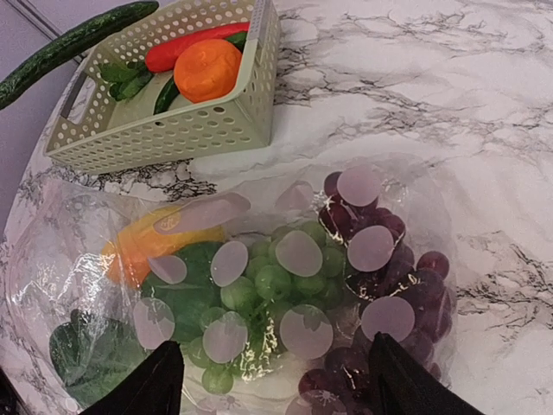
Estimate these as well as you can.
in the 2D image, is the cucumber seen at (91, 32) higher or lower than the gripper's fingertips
In the 2D image, the cucumber seen at (91, 32) appears higher than the gripper's fingertips.

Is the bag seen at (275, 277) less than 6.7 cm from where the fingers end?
yes

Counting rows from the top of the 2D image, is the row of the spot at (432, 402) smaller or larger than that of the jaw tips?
The row number is larger for the spot at (432, 402).

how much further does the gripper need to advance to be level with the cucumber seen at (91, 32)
20.8 cm more.

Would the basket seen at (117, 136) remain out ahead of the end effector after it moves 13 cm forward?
yes

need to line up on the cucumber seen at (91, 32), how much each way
17.4 cm left and 13.9 cm up to line up with the cucumber seen at (91, 32).

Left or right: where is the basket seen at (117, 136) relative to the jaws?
Left!

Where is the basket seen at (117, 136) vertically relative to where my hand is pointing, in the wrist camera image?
Just 3.3 cm up.

